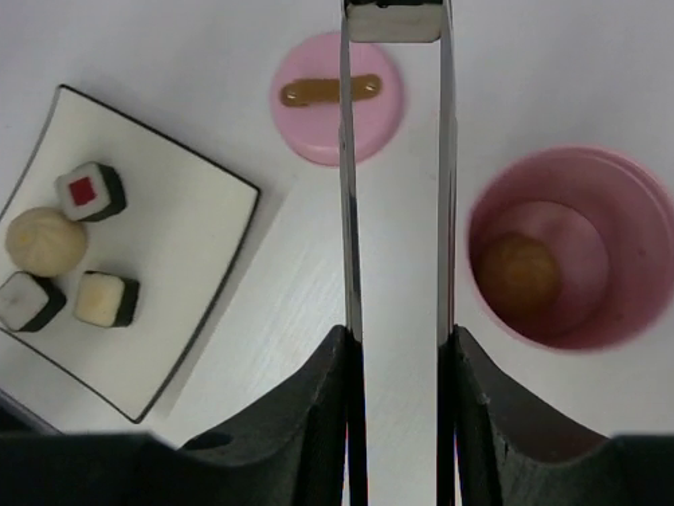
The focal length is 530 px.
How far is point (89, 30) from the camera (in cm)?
47.4
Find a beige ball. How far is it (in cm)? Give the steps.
Pixel: (47, 243)
Opposite edges: (30, 272), (60, 213)
Span in pixels = sqrt((60 - 30)**2 + (272 - 213)**2) = 66 px
True span ~ 5.3 cm
Depth = focal length * true span / span in pixels = 530 * 5.3 / 66 = 42.6 cm
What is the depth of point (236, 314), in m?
0.436
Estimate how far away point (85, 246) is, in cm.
44.5
